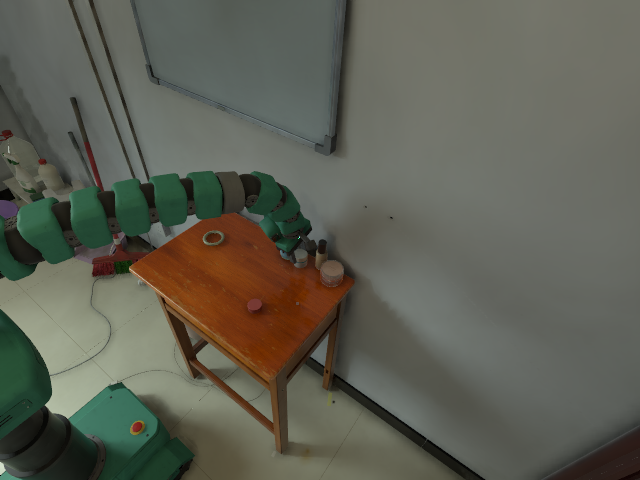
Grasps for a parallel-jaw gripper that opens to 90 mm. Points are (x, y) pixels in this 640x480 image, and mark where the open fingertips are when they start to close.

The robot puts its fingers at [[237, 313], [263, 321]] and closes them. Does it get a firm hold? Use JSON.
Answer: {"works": false, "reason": "misses"}

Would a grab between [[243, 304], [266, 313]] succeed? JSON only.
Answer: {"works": true}

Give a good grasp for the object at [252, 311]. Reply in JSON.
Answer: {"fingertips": [[243, 309], [266, 306]]}

